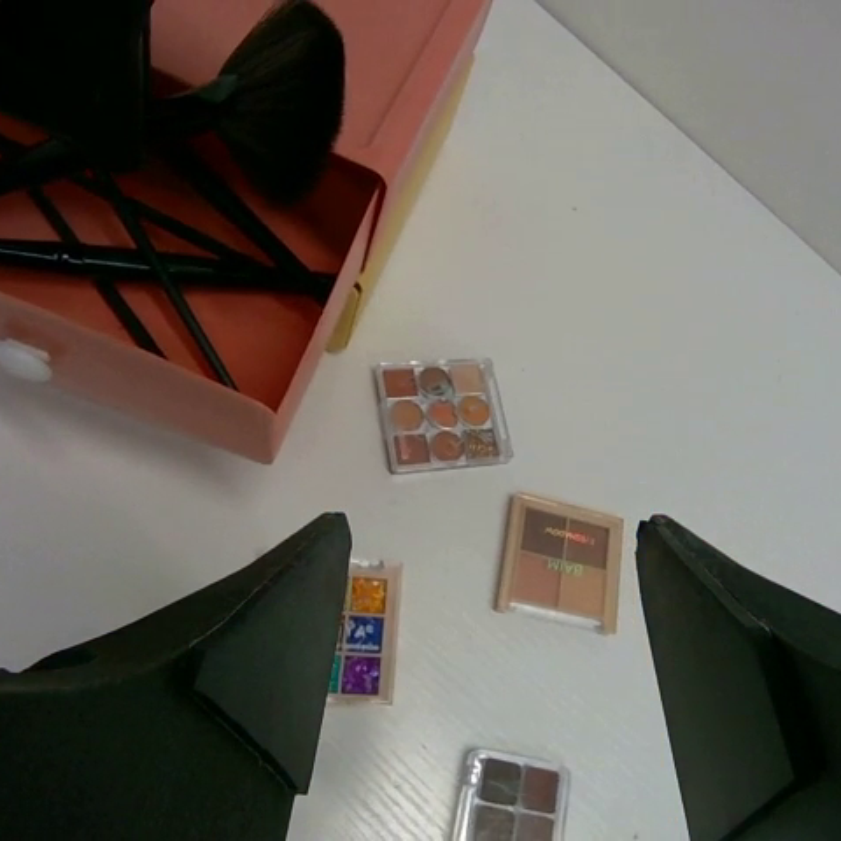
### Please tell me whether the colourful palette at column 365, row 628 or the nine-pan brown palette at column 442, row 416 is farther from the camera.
nine-pan brown palette

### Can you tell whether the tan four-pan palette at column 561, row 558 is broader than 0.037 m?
Yes.

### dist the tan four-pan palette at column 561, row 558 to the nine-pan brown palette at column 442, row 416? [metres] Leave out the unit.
0.106

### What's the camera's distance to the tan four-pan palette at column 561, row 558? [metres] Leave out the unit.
0.390

